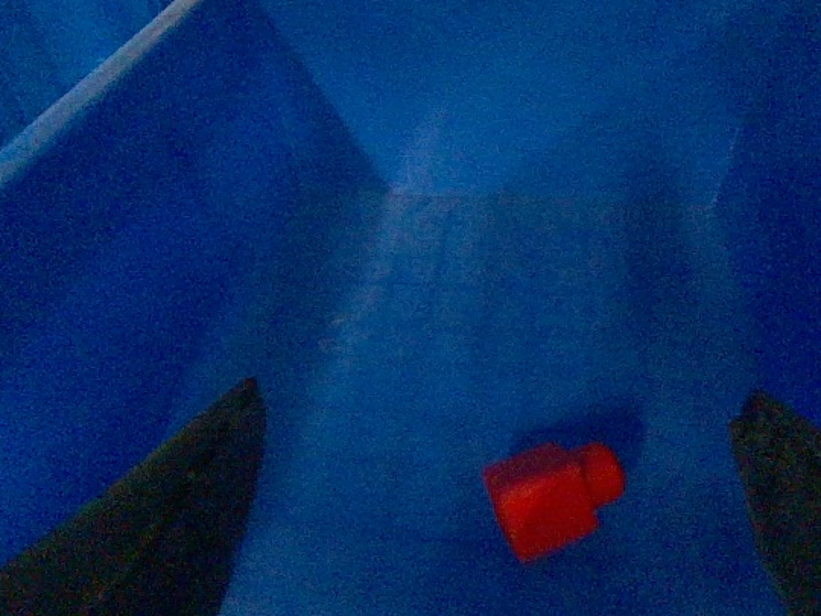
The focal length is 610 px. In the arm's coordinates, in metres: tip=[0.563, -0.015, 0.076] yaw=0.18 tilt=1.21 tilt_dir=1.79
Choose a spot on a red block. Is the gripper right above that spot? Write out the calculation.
Red block: pixel (551, 496)
Where the gripper would land: (508, 615)
Error right in the image: about 0.020 m
Error up in the image: about 0.038 m
Image right, in the arm's axes = (cos(yaw), sin(yaw)) = (cos(0.18), sin(0.18)) = (0.984, 0.179)
Image up, in the arm's axes = (-sin(yaw), cos(yaw)) = (-0.179, 0.984)
Move = error right * image right + error up * image up = 0.020 * (0.984, 0.179) + 0.038 * (-0.179, 0.984) = (0.013, 0.041) m
Target = tip + move = (0.563, -0.015) + (0.013, 0.041) = (0.576, 0.026) m
Length of the move = sqrt(0.013^2 + 0.041^2) = 0.043 m
Lined up (within 0.02 m)? 0.043 >= 0.02, so no
